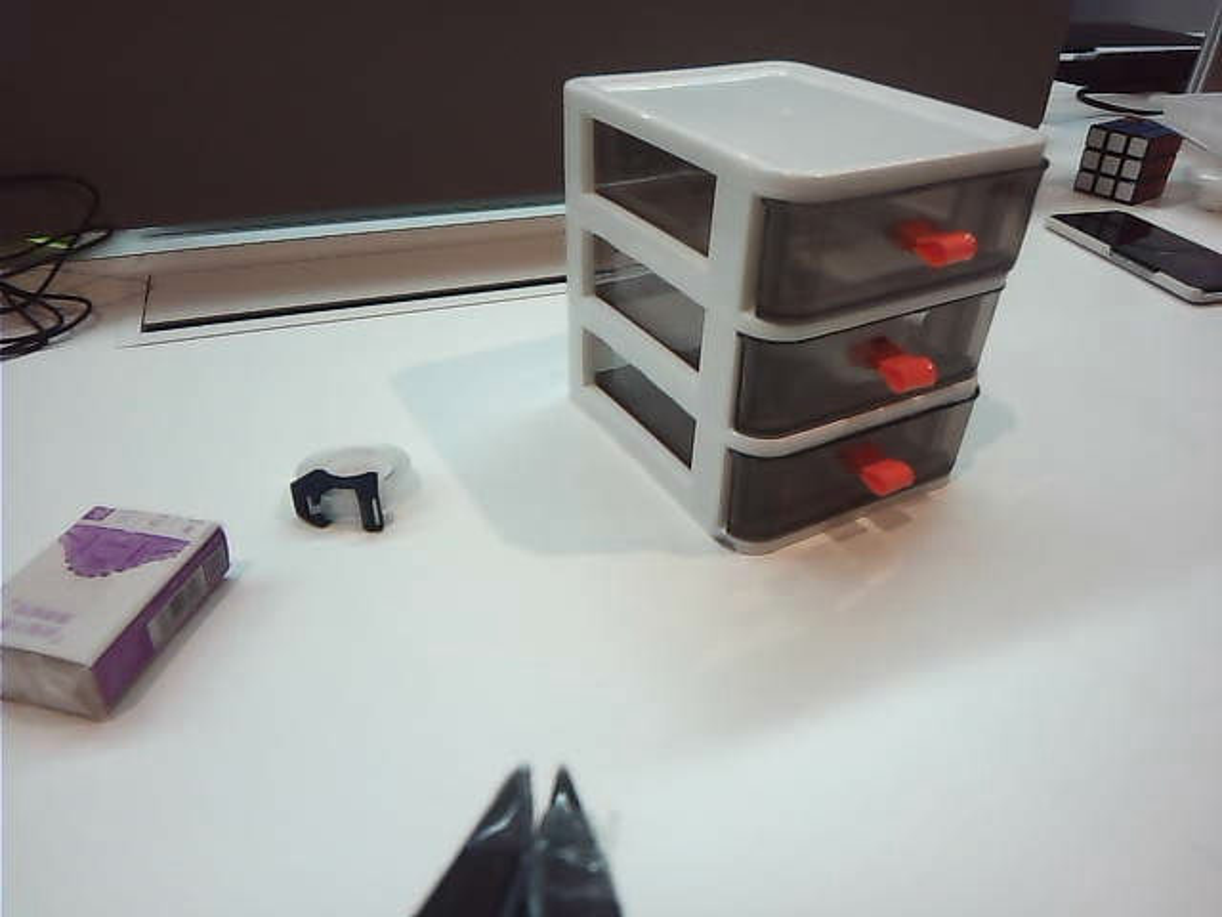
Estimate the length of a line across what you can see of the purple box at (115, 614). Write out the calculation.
True size ≈ 5.8 cm
Opposite edges: (43, 551), (161, 654)
Size in the image = √((161 - 43)² + (654 - 551)²) = 157 px
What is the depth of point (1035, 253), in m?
0.665
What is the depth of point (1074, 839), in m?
0.255
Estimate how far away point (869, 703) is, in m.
0.296
